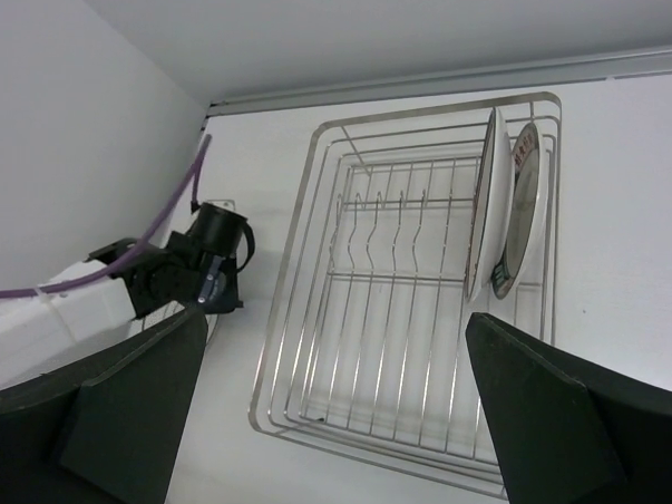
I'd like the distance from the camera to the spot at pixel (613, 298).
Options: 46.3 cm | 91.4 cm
46.3 cm
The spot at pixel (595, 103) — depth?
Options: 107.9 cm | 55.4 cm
55.4 cm
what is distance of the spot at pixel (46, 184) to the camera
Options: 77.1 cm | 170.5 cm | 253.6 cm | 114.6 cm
77.1 cm
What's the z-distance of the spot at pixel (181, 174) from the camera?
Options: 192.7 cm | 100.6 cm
100.6 cm
